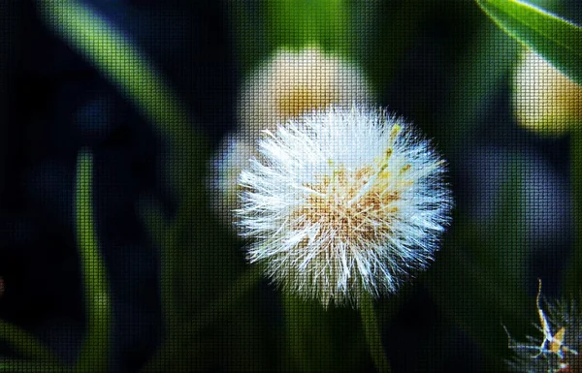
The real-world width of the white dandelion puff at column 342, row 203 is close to 30 millimetres.
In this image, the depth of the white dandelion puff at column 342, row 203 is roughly 119 millimetres.
